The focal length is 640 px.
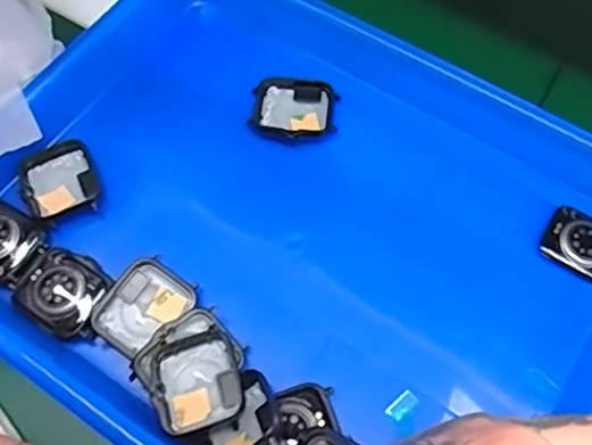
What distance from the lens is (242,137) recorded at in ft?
1.179

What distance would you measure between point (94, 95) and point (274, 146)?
110 mm

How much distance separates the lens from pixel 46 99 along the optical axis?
1.166 feet

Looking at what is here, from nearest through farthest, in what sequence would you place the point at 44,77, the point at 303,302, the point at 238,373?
the point at 238,373
the point at 303,302
the point at 44,77

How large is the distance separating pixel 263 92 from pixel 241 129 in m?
0.024

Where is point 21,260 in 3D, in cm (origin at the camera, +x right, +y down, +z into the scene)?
(-13.8, 1.9, 32.6)

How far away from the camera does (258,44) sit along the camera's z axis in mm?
398

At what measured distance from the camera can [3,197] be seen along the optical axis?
13.75 inches

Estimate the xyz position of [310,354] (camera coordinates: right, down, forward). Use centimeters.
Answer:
(0.7, 6.4, 30.7)

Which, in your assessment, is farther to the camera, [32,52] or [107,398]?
[32,52]

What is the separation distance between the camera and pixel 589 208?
322mm

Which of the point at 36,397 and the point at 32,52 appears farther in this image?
the point at 32,52

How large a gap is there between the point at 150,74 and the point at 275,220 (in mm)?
127

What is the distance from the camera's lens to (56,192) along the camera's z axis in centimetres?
34.9

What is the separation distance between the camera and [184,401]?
0.287m

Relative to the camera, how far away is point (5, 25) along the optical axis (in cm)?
34.6

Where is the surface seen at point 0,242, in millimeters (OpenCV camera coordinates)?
(-148, 10, 327)

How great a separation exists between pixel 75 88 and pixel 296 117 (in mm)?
125

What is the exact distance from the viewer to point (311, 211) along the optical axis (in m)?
0.334

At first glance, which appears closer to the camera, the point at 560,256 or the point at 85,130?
the point at 560,256

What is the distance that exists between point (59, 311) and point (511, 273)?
223 mm

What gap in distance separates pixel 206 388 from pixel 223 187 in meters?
0.112

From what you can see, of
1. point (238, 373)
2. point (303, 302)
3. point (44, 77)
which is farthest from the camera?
point (44, 77)
